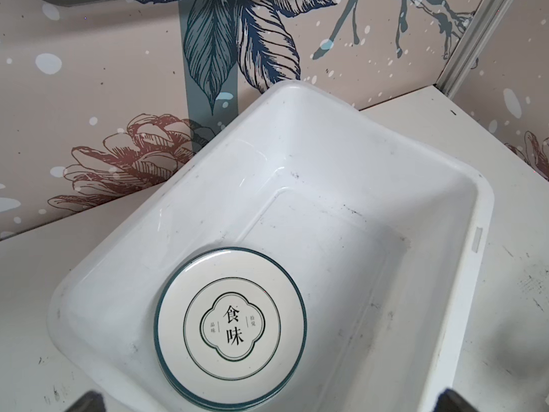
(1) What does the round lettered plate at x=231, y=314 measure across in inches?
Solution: 7.1 inches
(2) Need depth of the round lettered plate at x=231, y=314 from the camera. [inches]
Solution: 16.6 inches
